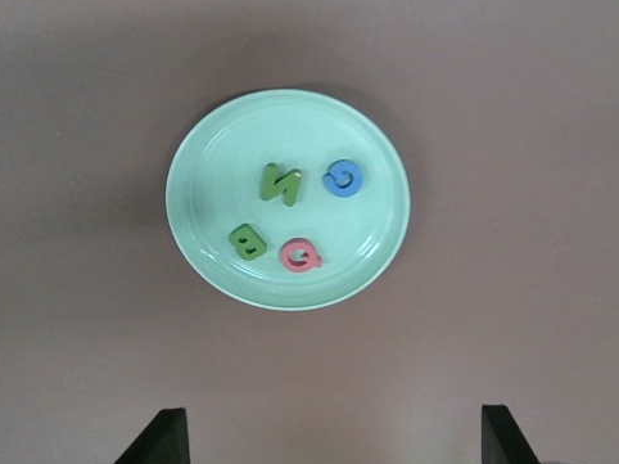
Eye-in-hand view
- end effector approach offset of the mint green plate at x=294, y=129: 251 millimetres.
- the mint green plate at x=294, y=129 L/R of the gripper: Left.
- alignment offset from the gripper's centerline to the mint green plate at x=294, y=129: 45 millimetres to the left; 116 millimetres up.
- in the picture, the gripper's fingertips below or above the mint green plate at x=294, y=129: Below.
